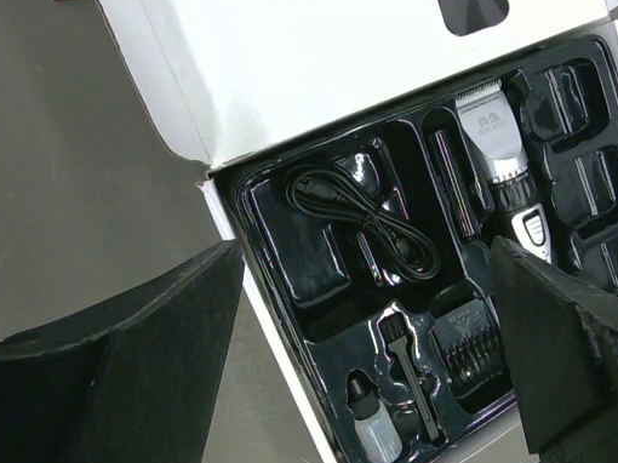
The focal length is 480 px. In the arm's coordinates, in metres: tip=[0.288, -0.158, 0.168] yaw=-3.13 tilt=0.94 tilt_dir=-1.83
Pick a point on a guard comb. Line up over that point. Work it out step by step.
Guard comb: at (476, 342)
Spot straight below the gripper: (286, 228)
Offset right in the picture ≈ 0.110 m
Offset up in the picture ≈ -0.070 m
Picture right, in the arm's axes = (cos(yaw), sin(yaw)) = (cos(-3.13), sin(-3.13)) = (-1.000, -0.012)
Picture up, in the arm's axes = (-sin(yaw), cos(yaw)) = (0.012, -1.000)
Move = offset right × picture right + offset up × picture up = 0.110 × (-1.000, -0.012) + (-0.070) × (0.012, -1.000) = (-0.111, 0.069) m
Goal = tip + move = (0.288, -0.158) + (-0.111, 0.069) = (0.177, -0.089) m
Length of the move = √((-0.111)² + 0.069²) = 0.131 m
Already lined up (within 0.02 m)? 0.131 ≥ 0.02, so no
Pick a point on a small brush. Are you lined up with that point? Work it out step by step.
Small brush: at (410, 366)
Spot straight below the gripper: (286, 228)
Offset right in the picture ≈ 0.064 m
Offset up in the picture ≈ -0.078 m
Picture right, in the arm's axes = (cos(yaw), sin(yaw)) = (cos(-3.13), sin(-3.13)) = (-1.000, -0.012)
Picture up, in the arm's axes = (-sin(yaw), cos(yaw)) = (0.012, -1.000)
Move = offset right × picture right + offset up × picture up = 0.064 × (-1.000, -0.012) + (-0.078) × (0.012, -1.000) = (-0.065, 0.077) m
Goal = tip + move = (0.288, -0.158) + (-0.065, 0.077) = (0.223, -0.081) m
Length of the move = √((-0.065)² + 0.077²) = 0.101 m
Lined up (within 0.02 m)? 0.101 ≥ 0.02, so no
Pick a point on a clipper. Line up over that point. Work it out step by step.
Clipper: at (501, 160)
Spot straight below the gripper: (286, 228)
Offset right in the picture ≈ 0.123 m
Offset up in the picture ≈ 0.041 m
Picture right, in the arm's axes = (cos(yaw), sin(yaw)) = (cos(-3.13), sin(-3.13)) = (-1.000, -0.012)
Picture up, in the arm's axes = (-sin(yaw), cos(yaw)) = (0.012, -1.000)
Move = offset right × picture right + offset up × picture up = 0.123 × (-1.000, -0.012) + 0.041 × (0.012, -1.000) = (-0.123, -0.042) m
Goal = tip + move = (0.288, -0.158) + (-0.123, -0.042) = (0.165, -0.200) m
Length of the move = √((-0.123)² + (-0.042)²) = 0.130 m
Already lined up (within 0.02 m)? 0.130 ≥ 0.02, so no
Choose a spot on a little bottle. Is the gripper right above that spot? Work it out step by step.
Little bottle: at (373, 427)
Spot straight below the gripper: (286, 228)
Offset right in the picture ≈ 0.042 m
Offset up in the picture ≈ -0.108 m
Picture right, in the arm's axes = (cos(yaw), sin(yaw)) = (cos(-3.13), sin(-3.13)) = (-1.000, -0.012)
Picture up, in the arm's axes = (-sin(yaw), cos(yaw)) = (0.012, -1.000)
Move = offset right × picture right + offset up × picture up = 0.042 × (-1.000, -0.012) + (-0.108) × (0.012, -1.000) = (-0.043, 0.107) m
Goal = tip + move = (0.288, -0.158) + (-0.043, 0.107) = (0.245, -0.051) m
Length of the move = √((-0.043)² + 0.107²) = 0.115 m
Lined up (within 0.02 m)? 0.115 ≥ 0.02, so no
